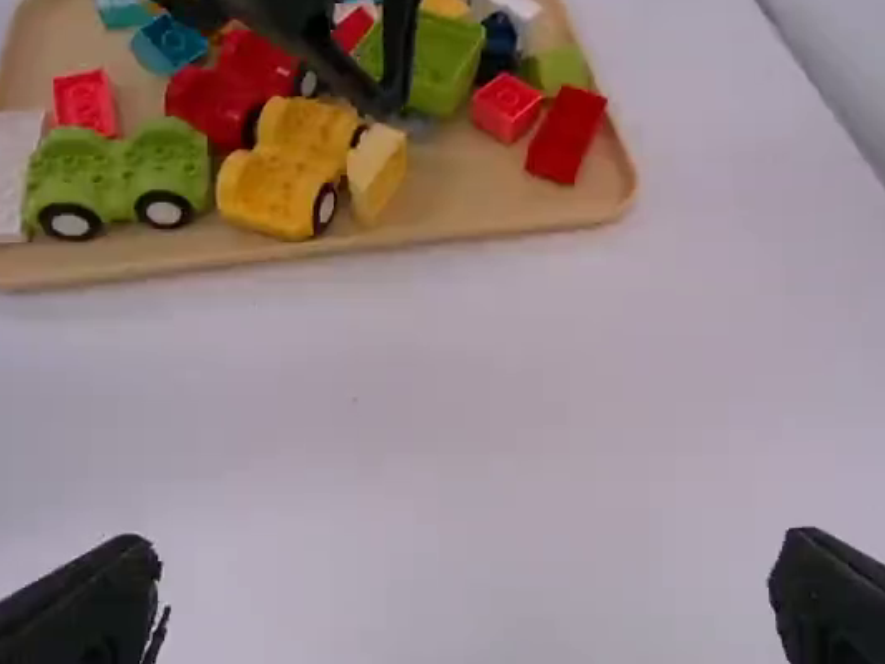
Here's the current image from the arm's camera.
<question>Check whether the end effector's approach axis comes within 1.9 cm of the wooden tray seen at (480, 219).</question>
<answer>No</answer>
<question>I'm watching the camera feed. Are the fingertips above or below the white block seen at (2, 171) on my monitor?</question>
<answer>The fingertips appear below the white block seen at (2, 171) in the image.</answer>
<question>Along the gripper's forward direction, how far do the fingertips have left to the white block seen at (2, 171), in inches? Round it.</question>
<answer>12 in forward.</answer>
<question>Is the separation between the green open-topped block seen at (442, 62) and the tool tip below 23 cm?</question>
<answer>No</answer>
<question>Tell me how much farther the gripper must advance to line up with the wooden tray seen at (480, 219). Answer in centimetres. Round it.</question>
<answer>The wooden tray seen at (480, 219): 30 cm.</answer>
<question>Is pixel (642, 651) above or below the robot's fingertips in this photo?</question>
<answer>In the photo, pixel (642, 651) is below the robot's fingertips.</answer>
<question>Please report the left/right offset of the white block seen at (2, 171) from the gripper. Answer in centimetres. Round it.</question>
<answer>Just about 26 cm left.</answer>
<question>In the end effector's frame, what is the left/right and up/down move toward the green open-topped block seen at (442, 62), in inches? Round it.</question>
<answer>The gripper should go 1 in left and 2 in up.</answer>
